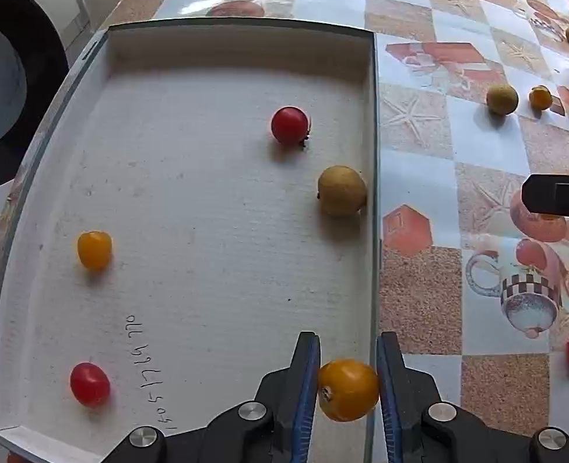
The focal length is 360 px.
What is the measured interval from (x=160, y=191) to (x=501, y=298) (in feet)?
0.71

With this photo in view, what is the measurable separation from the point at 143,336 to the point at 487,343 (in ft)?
0.63

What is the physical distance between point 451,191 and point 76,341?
0.810 ft

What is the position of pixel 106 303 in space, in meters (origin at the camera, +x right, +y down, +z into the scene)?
(-0.102, 0.038, 0.184)

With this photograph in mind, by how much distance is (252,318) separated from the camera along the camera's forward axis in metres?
0.18

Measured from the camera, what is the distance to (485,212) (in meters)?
0.21

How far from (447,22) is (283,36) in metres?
0.17

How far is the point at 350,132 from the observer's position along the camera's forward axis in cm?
22.5

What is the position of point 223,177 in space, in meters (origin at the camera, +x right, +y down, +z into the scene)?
(-0.037, -0.032, 0.211)

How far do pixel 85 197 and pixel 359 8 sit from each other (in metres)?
0.28

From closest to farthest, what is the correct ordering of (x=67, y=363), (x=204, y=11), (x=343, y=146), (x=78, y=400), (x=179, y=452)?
1. (x=179, y=452)
2. (x=78, y=400)
3. (x=67, y=363)
4. (x=343, y=146)
5. (x=204, y=11)

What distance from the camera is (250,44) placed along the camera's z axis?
0.24 meters

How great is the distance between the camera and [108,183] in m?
0.21

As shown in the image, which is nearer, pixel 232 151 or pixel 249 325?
pixel 249 325

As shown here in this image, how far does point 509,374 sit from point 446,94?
0.680 ft

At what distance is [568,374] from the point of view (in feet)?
0.54

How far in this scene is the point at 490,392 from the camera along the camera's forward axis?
6.48 inches

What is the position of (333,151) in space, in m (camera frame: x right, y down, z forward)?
(0.029, -0.050, 0.219)

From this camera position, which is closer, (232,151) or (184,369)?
(184,369)

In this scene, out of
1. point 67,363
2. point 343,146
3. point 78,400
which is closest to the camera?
point 78,400

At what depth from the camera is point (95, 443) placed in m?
0.15

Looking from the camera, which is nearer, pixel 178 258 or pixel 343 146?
pixel 178 258

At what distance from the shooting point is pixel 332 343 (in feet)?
0.58
